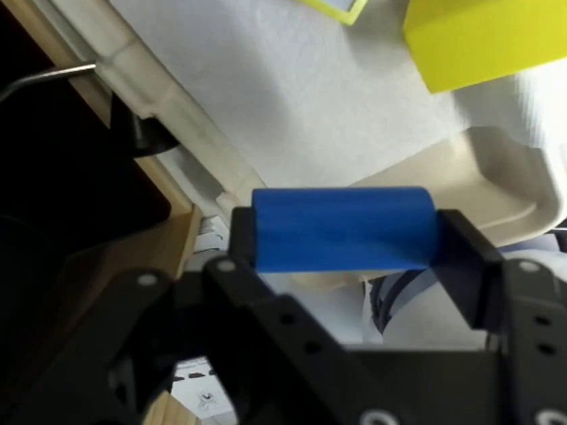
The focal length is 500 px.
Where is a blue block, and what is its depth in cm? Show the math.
Pixel: (331, 230)
Edges: (344, 188), (346, 270)
Span in pixels = sqrt((346 - 344)^2 + (270 - 188)^2) = 82 px
Real span: about 2.7 cm
Depth = focal length * real span / span in pixels = 500 * 2.7 / 82 = 16.5 cm
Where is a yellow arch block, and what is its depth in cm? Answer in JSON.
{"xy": [487, 32], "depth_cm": 16.5}
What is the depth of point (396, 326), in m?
0.281
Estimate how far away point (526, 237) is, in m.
0.238
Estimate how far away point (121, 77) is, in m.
0.219
